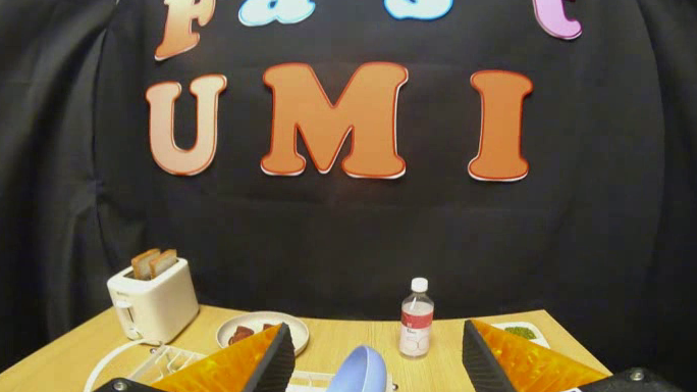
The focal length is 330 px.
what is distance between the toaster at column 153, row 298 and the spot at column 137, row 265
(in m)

around 0.086 m

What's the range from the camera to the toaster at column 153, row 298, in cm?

around 54.1 cm

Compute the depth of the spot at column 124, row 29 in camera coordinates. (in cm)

around 79.6 cm

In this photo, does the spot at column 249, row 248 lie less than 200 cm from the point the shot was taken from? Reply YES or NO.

YES

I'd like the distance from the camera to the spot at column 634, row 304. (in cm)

around 62.7 cm

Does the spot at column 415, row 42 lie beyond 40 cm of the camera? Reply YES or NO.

YES

